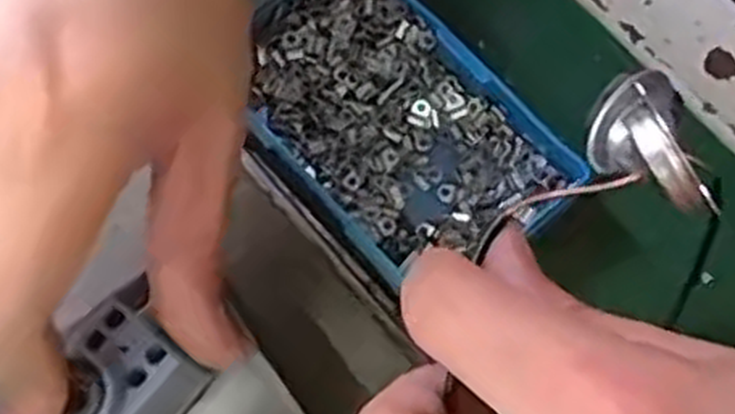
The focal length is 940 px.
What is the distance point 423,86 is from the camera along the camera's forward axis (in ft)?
1.025

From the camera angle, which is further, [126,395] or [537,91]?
[537,91]

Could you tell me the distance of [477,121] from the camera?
12.20 inches

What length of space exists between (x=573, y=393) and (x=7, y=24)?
12.6 centimetres

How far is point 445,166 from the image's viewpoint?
31.1 centimetres

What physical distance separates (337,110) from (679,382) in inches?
7.58

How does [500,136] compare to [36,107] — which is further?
[500,136]

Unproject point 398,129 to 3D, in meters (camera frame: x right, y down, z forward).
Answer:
(0.011, -0.026, 0.315)

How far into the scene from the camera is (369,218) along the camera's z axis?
303mm

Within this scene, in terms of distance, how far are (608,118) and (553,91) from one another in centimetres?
8.8

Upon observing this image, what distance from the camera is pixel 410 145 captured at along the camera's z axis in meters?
0.314

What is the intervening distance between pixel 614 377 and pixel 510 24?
0.205m

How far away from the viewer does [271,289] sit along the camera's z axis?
26.9 centimetres

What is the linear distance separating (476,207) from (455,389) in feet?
0.383

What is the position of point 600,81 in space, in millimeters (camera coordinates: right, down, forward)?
(80, -43, 318)

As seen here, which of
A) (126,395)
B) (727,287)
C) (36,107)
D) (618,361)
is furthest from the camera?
(727,287)

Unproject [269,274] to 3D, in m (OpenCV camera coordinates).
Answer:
(-0.028, 0.019, 0.270)

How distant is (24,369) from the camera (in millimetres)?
198

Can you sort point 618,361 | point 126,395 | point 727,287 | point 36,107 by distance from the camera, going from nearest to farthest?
point 618,361, point 36,107, point 126,395, point 727,287

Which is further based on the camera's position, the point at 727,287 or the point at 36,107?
the point at 727,287

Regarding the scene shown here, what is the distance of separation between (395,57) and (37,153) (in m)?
0.156

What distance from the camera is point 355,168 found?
30.9 centimetres

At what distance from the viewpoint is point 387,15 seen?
312 mm
